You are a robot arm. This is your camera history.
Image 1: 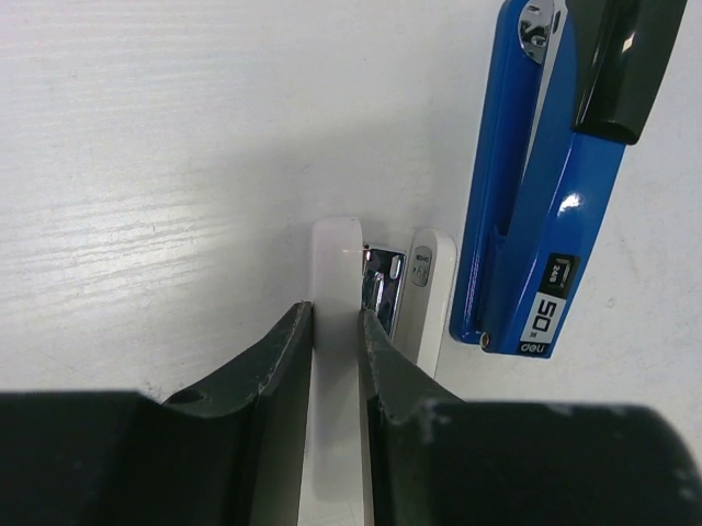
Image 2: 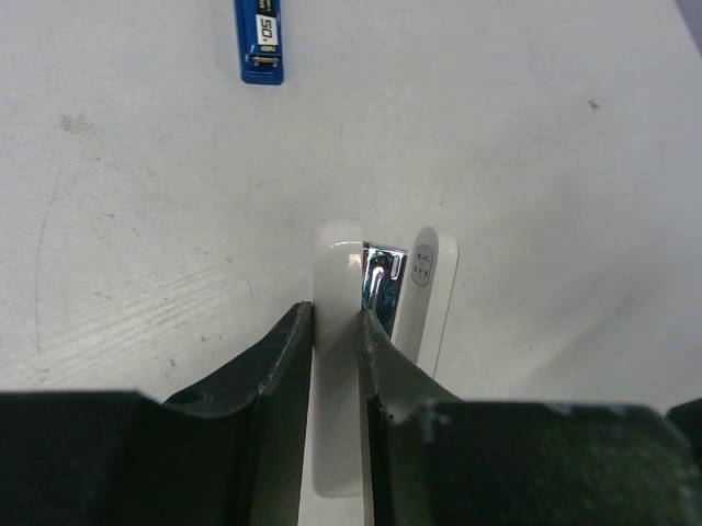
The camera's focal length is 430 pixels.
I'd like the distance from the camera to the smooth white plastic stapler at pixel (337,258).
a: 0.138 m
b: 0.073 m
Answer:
a
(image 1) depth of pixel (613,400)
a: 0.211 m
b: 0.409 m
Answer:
a
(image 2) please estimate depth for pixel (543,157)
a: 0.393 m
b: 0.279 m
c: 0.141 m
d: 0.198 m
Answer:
a
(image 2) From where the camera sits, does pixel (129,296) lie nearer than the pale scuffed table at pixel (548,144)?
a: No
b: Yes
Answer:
b
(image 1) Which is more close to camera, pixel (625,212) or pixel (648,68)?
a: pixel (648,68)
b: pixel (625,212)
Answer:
a
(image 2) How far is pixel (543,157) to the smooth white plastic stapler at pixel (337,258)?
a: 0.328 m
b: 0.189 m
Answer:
a
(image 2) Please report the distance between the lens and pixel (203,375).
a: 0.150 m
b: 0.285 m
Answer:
b
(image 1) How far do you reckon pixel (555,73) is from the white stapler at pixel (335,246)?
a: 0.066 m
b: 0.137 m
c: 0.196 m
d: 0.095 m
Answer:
d
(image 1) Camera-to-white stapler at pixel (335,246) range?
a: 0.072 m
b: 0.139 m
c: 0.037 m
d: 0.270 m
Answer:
b
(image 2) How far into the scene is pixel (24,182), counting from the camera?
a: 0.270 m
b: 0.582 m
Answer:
a
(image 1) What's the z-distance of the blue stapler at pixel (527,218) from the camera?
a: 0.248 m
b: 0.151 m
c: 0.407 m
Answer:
b
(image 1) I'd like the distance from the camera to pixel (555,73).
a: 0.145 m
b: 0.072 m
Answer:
a
